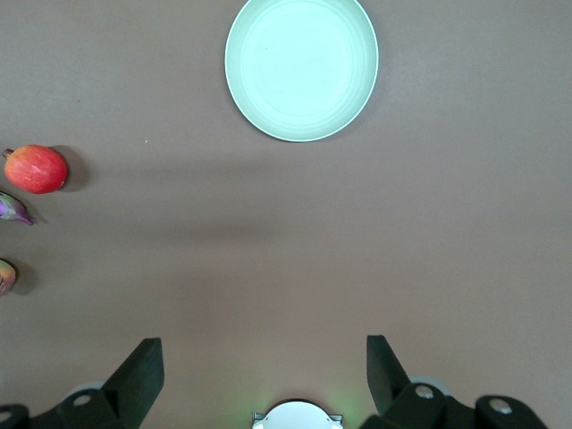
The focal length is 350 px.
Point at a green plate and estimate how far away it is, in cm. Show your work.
Pixel: (301, 67)
Edges: (225, 71), (377, 71)
Apparent size = 377 − 225 = 152 px
True size ≈ 22.5 cm
Depth = focal length × true size / apparent size = 350 × 22.5 / 152 = 51.8 cm
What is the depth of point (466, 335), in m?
0.65
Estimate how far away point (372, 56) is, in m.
0.50
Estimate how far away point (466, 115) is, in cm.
54.1
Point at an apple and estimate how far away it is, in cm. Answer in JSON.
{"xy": [36, 169], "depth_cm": 52.1}
